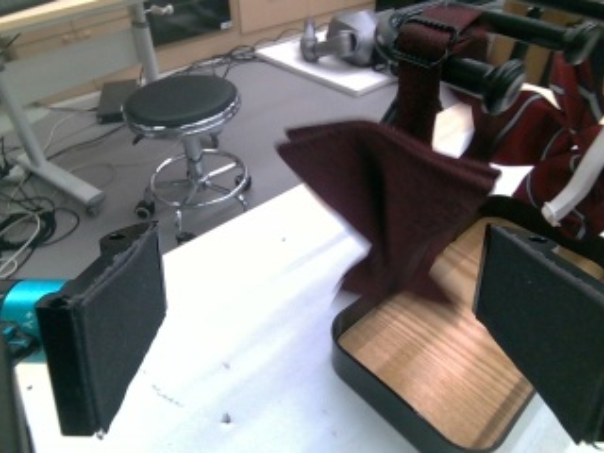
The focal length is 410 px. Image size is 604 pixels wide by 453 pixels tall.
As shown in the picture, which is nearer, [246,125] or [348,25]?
[246,125]

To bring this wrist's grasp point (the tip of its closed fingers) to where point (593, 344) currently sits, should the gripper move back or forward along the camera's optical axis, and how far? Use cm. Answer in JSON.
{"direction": "back", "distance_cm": 4.7}

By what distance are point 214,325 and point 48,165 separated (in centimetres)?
154.8

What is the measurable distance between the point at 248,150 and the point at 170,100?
2.171 feet

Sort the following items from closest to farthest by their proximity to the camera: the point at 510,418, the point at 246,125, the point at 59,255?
the point at 510,418, the point at 59,255, the point at 246,125

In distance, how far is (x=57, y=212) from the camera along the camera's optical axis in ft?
4.64

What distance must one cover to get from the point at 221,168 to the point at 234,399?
137.1cm

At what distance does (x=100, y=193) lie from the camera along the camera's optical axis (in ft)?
4.64

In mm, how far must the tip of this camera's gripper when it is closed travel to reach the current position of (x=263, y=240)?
247

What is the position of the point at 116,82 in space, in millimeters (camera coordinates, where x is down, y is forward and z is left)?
(-802, 2211, 1032)

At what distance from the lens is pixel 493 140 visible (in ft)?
1.07

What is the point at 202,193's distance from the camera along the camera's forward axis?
1.44 m

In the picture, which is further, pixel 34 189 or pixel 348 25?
pixel 348 25

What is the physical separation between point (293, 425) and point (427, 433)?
7.0 centimetres

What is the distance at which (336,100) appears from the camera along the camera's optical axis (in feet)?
6.83

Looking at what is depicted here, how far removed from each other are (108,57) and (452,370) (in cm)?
176.8

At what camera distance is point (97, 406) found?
0.07 meters

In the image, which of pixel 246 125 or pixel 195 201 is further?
pixel 246 125

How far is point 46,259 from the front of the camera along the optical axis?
1.24 metres

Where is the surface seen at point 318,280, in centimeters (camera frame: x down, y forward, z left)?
(4.0, 30.3, -1.1)

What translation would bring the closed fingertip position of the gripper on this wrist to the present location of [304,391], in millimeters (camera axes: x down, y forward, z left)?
(88, 124, 2)

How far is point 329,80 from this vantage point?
2.21 meters

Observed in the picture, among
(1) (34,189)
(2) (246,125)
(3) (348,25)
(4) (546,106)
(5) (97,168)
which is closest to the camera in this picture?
(4) (546,106)

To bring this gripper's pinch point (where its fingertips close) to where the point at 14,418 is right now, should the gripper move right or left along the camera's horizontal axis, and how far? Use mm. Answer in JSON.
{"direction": "left", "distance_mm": 36}

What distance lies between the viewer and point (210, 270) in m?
0.34

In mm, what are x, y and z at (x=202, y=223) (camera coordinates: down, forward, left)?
(-10, 1347, 330)

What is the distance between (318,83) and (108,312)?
2322 millimetres
